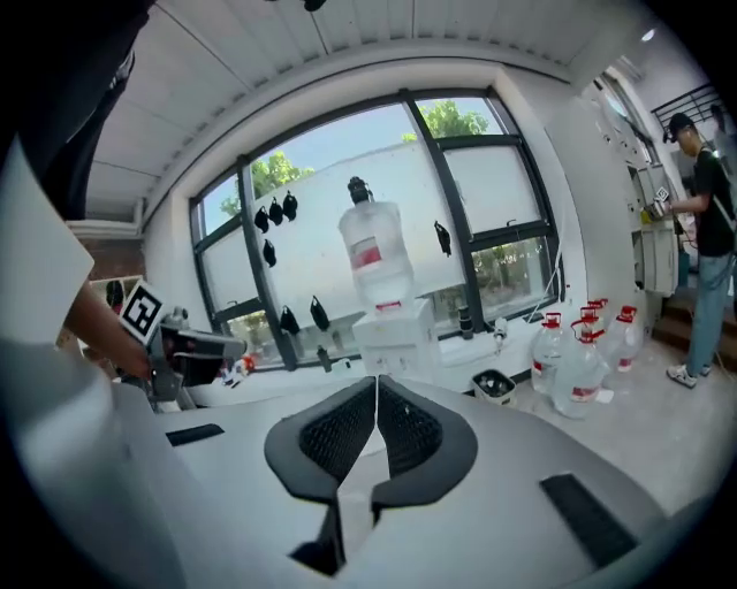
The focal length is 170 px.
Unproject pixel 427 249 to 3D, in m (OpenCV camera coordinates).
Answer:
(0.375, -0.346, 1.265)

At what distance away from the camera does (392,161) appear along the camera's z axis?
1172 millimetres

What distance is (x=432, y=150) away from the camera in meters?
1.058

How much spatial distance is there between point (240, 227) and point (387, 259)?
1585 millimetres

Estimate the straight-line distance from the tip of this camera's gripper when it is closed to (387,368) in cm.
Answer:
69.8

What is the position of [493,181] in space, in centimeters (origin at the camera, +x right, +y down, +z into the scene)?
(91.8, -90.8, 109.1)

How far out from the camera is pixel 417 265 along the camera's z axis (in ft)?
4.234

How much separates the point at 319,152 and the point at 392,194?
2.483 ft

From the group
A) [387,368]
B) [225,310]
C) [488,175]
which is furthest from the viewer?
[225,310]

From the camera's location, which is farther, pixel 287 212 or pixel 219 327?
pixel 219 327

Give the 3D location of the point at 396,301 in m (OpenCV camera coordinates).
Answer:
(0.075, 0.029, 0.694)

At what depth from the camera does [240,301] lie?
1447mm

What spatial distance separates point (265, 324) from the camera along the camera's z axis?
149.6 centimetres

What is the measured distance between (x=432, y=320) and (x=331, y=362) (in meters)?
0.930

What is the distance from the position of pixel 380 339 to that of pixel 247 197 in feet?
5.597

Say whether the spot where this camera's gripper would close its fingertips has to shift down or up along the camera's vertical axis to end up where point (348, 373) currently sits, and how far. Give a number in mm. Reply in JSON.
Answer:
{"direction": "down", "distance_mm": 534}

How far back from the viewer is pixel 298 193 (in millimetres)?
1270

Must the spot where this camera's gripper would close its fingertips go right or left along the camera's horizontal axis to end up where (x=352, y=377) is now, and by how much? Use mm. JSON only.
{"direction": "left", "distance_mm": 170}

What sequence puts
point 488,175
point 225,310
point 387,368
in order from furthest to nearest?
point 225,310
point 488,175
point 387,368

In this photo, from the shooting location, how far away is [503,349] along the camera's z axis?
986 mm

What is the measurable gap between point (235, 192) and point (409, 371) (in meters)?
2.140

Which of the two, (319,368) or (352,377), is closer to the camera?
(352,377)

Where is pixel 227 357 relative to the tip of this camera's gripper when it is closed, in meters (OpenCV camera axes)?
(-0.204, 0.035, 0.085)

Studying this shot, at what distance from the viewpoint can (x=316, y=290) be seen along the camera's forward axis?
1.395 meters

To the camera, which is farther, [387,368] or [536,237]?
[536,237]

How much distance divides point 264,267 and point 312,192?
77.1cm

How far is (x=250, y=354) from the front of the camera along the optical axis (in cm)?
159.5
